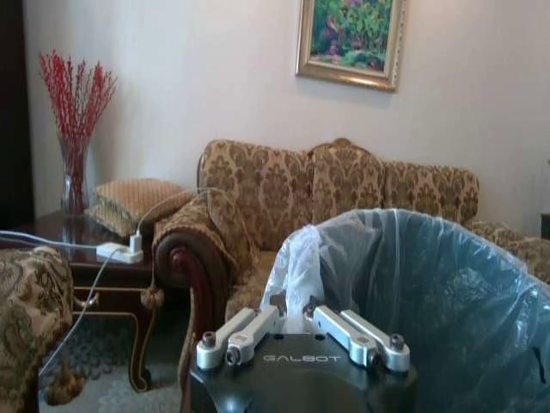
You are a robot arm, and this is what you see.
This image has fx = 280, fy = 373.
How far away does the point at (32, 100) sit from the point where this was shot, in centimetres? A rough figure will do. 180
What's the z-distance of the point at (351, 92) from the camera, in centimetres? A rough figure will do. 211
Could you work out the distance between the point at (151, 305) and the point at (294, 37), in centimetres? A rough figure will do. 162
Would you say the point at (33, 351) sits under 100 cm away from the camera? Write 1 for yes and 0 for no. 1
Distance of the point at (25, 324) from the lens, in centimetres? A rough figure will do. 64
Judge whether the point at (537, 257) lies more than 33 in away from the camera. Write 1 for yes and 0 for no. 1
